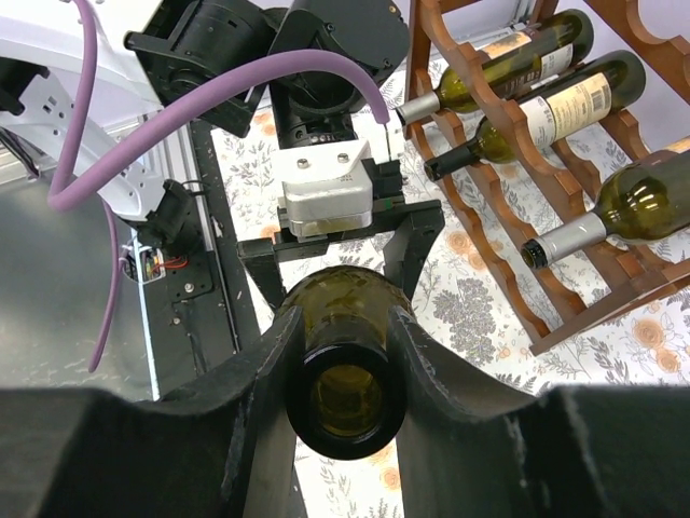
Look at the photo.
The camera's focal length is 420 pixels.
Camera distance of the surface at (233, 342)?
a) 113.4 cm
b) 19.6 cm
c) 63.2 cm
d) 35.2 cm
c) 63.2 cm
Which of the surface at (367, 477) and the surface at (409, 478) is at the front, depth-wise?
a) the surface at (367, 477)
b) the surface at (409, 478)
b) the surface at (409, 478)
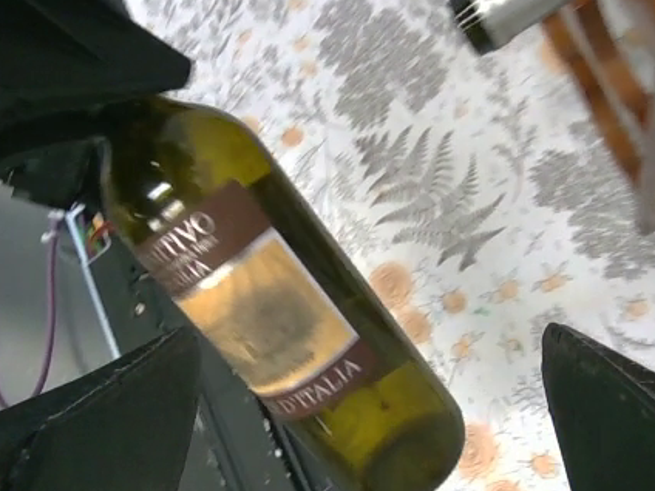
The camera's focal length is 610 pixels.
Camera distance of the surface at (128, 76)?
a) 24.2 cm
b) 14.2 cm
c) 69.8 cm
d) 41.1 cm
a) 24.2 cm
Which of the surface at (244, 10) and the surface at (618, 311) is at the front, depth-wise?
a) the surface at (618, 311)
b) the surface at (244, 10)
a) the surface at (618, 311)
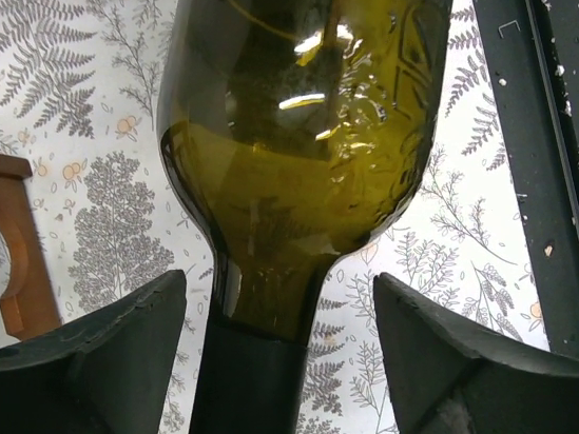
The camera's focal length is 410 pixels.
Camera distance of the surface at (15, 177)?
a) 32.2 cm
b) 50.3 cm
a) 32.2 cm
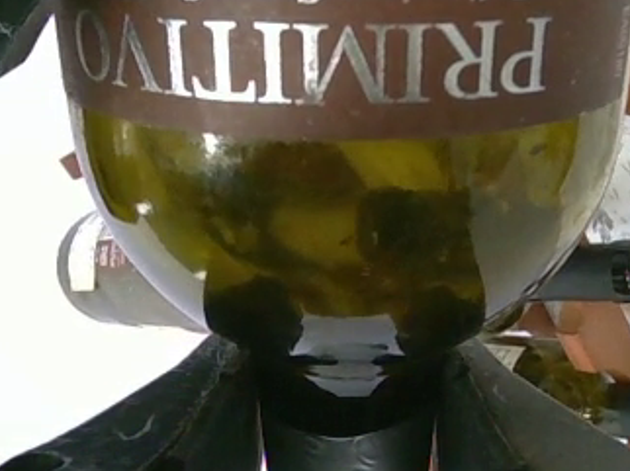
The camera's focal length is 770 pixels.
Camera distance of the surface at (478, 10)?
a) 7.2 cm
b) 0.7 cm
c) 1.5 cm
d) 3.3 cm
a) 7.2 cm
